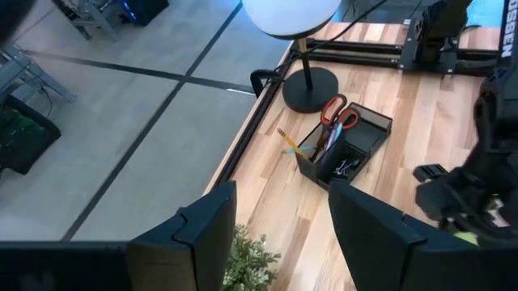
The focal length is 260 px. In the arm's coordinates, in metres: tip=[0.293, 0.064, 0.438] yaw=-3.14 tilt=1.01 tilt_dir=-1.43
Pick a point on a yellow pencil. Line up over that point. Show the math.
Yellow pencil: at (292, 145)
Going straight down, the gripper lands: below the image
Offset right in the image ~ -0.018 m
Offset up in the image ~ 0.258 m
Image right, in the arm's axes = (cos(yaw), sin(yaw)) = (cos(-3.14), sin(-3.14)) = (-1.000, -0.002)
Image up, in the arm's axes = (-sin(yaw), cos(yaw)) = (0.002, -1.000)
Move = offset right * image right + offset up * image up = -0.018 * (-1.000, -0.002) + 0.258 * (0.002, -1.000) = (0.019, -0.258) m
Goal = tip + move = (0.293, 0.064) + (0.019, -0.258) = (0.312, -0.194) m
Length of the move = sqrt(0.019**2 + (-0.258)**2) = 0.259 m
Lined up before moving (within 0.02 m)? 0.259 >= 0.02, so no
